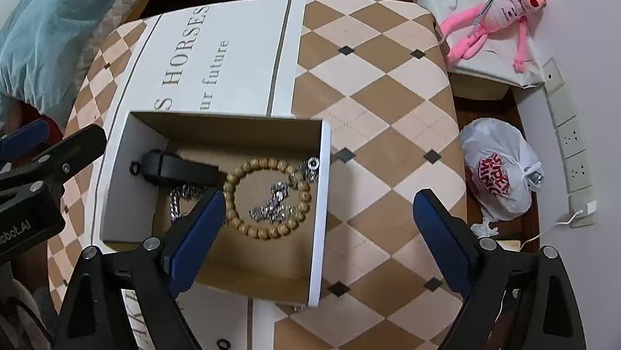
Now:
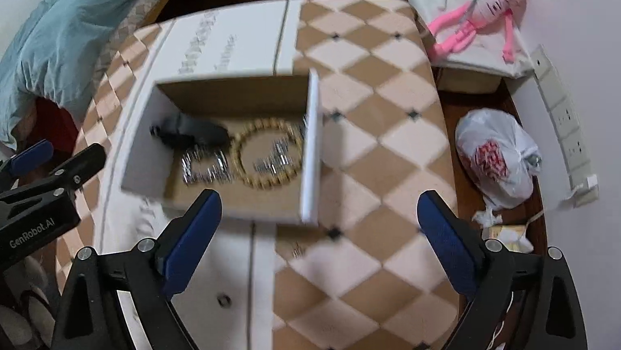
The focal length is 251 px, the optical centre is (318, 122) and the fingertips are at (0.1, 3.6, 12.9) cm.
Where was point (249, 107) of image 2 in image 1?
[244, 141]
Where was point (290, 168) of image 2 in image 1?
[292, 219]
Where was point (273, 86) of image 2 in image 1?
[273, 126]
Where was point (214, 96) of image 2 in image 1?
[203, 128]
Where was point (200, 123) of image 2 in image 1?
[186, 163]
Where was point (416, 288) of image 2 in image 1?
[417, 338]
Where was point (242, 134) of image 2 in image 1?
[236, 175]
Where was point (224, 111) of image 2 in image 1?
[214, 143]
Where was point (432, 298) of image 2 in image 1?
[432, 345]
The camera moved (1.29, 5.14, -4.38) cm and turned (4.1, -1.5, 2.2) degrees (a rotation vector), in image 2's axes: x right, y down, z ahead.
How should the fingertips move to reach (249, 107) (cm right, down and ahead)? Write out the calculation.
In image 1: (244, 141)
Lens distortion: small
Corrected for the turn = (244, 141) rotated by (-4.1, 1.5, -2.2) degrees = (252, 162)
Disparity in y = 162 - 107 = 55 px
Pixels from centre = 162 - 122 = 40 px
Depth = (focal length * move down - pixels from centre * move ahead) / disparity = (251 * 5.14 - 40 * (-4.38)) / 55 = (1290.14 - (-175.2)) / 55 = 1465.34 / 55 = 26.6 cm
Right of the camera ~ -7.6 cm
Down from the camera ~ -1.6 cm
From the fingertips = (right, down, depth) - fingertips = (-7.6, -1.6, 26.6) - (0.1, 3.6, 12.9) = (-7.7, -5.2, 13.7) cm
Would closing now pinch that exact spot? no
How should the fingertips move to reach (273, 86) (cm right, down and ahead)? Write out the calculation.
In image 1: (273, 126)
Lens distortion: small
Corrected for the turn = (273, 126) rotated by (-4.1, 1.5, -2.2) degrees = (280, 146)
Disparity in y = 146 - 86 = 60 px
Pixels from centre = 146 - 122 = 24 px
Depth = (focal length * move down - pixels from centre * move ahead) / disparity = (251 * 5.14 - 24 * (-4.38)) / 60 = (1290.14 - (-105.12)) / 60 = 1395.26 / 60 = 23.3 cm
Right of the camera = (x - centre x) * depth / focal length = (273 - 318) * 23.3 / 251 = -4.2 cm
Down from the camera = (y - centre y) * depth / focal length = (86 - 122) * 23.3 / 251 = -3.3 cm
From the fingertips = (right, down, depth) - fingertips = (-4.2, -3.3, 23.3) - (0.1, 3.6, 12.9) = (-4.3, -6.9, 10.4) cm
Would closing now pinch that exact spot? no
